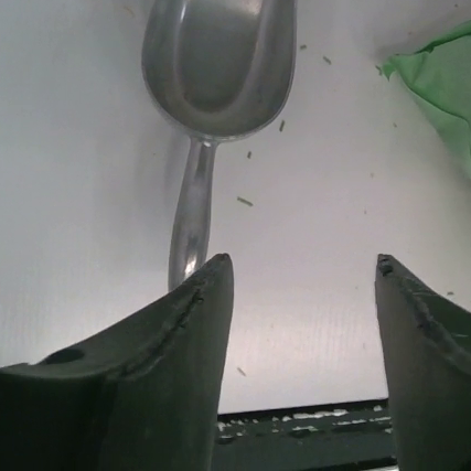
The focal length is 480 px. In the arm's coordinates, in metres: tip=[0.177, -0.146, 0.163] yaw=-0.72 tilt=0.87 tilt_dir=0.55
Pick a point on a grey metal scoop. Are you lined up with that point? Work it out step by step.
Grey metal scoop: at (218, 41)
Going straight down, the gripper lands at: (221, 222)
Offset right in the picture ≈ 0.000 m
Offset up in the picture ≈ 0.111 m
Picture right, in the arm's axes = (cos(yaw), sin(yaw)) = (cos(-0.72), sin(-0.72)) = (0.752, -0.659)
Picture up, in the arm's axes = (-sin(yaw), cos(yaw)) = (0.659, 0.752)
Move = offset right * picture right + offset up * picture up = 0.000 * (0.752, -0.659) + 0.111 * (0.659, 0.752) = (0.073, 0.083) m
New position = tip + move = (0.177, -0.146) + (0.073, 0.083) = (0.250, -0.063) m
Length of the move = sqrt(0.073^2 + 0.083^2) = 0.111 m
Lined up (within 0.02 m)? 0.111 >= 0.02, so no
